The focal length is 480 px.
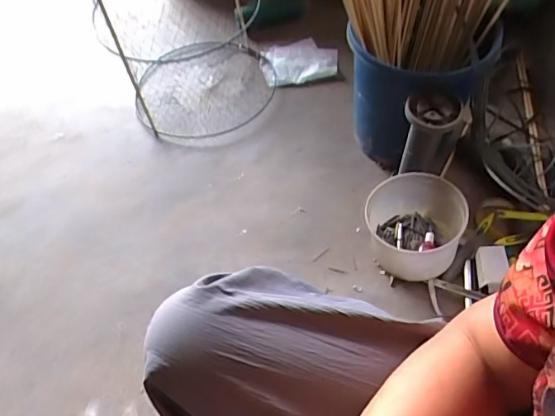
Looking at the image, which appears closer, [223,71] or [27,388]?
[27,388]

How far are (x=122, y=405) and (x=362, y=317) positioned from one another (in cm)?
52.8

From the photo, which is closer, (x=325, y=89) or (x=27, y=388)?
(x=27, y=388)

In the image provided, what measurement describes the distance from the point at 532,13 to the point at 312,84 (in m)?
0.514

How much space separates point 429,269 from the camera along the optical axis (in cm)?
78.3

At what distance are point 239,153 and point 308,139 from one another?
0.158m

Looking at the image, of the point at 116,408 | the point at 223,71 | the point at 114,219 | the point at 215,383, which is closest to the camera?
the point at 215,383

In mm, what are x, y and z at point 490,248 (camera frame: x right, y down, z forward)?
(350, 66, 782)

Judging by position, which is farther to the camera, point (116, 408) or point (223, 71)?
point (223, 71)

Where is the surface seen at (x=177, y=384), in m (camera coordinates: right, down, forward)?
(-0.080, 0.141, 0.380)

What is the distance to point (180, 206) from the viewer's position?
0.944 m

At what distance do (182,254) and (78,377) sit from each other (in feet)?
0.863

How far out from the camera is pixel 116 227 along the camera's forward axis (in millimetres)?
932

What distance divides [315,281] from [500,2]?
1.999 feet

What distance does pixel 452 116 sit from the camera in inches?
29.52

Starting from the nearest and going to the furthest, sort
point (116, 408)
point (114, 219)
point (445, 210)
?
point (116, 408)
point (445, 210)
point (114, 219)

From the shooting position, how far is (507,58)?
1.010m

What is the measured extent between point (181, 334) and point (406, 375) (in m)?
0.174

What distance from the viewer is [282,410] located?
1.213 feet

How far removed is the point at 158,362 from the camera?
1.233 feet

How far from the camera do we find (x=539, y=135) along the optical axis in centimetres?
99.4

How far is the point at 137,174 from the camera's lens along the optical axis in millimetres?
1008

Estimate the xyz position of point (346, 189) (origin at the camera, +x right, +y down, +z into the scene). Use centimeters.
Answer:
(13.5, -3.7, 93.6)
